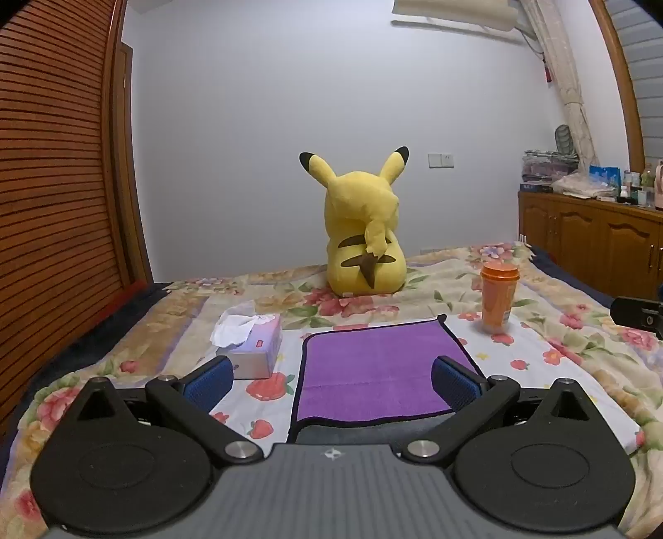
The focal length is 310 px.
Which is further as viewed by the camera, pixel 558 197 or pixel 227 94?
pixel 227 94

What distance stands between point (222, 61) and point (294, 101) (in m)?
0.588

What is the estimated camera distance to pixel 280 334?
0.632 m

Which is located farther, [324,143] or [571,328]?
[324,143]

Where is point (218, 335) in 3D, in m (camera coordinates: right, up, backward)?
(-0.205, -0.084, -0.512)

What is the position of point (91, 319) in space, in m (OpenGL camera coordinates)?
(-0.699, -0.092, -0.676)

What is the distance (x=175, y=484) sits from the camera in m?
0.044

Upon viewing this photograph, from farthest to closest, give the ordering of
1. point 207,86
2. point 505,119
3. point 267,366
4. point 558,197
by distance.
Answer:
1. point 505,119
2. point 207,86
3. point 558,197
4. point 267,366

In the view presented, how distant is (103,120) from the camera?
685mm

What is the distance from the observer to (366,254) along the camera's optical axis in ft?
2.744

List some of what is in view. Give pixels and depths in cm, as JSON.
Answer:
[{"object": "yellow plush toy", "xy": [360, 236], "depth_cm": 87.0}, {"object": "purple towel", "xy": [373, 368], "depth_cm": 51.1}, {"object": "wooden cabinet", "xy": [592, 236], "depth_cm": 117.5}, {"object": "bed", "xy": [580, 353], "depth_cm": 46.5}, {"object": "orange lidded cup", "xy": [498, 297], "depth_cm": 55.1}, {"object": "tissue box", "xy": [252, 346], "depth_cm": 50.2}]

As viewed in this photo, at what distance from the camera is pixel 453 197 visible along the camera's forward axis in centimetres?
185.6

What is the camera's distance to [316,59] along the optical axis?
1.536 meters

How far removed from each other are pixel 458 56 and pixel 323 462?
92.09 inches

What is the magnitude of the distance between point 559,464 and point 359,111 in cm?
196.7

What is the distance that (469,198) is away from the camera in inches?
73.11

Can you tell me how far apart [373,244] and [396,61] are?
1539mm

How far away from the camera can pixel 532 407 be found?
8.0 cm
